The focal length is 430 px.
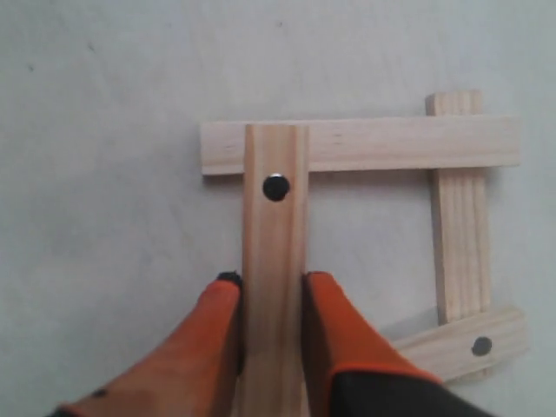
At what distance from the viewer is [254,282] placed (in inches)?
4.19

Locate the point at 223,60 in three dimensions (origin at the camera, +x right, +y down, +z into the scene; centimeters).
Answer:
(-1.7, -4.3, 14.0)

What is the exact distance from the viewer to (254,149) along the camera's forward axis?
10.6 cm

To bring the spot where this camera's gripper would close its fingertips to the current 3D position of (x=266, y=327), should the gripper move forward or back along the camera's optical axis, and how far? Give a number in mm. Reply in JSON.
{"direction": "back", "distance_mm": 34}

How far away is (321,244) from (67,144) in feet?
0.30

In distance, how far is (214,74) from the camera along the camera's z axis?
0.461 ft

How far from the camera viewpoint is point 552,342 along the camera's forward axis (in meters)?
0.18

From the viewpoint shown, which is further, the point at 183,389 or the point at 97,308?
the point at 97,308

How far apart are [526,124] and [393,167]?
0.196 feet

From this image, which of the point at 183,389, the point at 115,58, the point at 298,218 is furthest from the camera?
the point at 115,58

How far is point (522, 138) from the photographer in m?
0.17

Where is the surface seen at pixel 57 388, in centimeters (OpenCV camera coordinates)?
(-7.2, 6.5, 14.3)

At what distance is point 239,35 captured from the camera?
0.460 ft

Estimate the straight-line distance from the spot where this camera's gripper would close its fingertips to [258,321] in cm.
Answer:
3.2

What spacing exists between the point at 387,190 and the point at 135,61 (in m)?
0.10

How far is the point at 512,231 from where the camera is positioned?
0.554 ft

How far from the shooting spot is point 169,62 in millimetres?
137

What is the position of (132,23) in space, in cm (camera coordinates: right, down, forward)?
(-4.5, -5.2, 13.4)

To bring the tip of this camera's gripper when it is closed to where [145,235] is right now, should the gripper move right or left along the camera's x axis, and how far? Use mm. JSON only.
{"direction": "left", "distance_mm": 43}

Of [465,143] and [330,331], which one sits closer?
[330,331]

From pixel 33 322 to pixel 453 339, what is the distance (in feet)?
0.47

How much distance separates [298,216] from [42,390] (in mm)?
107

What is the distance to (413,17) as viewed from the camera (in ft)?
0.49

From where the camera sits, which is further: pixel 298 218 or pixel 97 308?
pixel 97 308

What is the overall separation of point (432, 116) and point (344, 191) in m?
0.04

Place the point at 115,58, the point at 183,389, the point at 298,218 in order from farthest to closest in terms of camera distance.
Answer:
the point at 115,58
the point at 298,218
the point at 183,389

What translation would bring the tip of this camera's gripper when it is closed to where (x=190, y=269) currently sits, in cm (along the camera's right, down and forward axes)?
(-2.9, -0.5, 2.6)
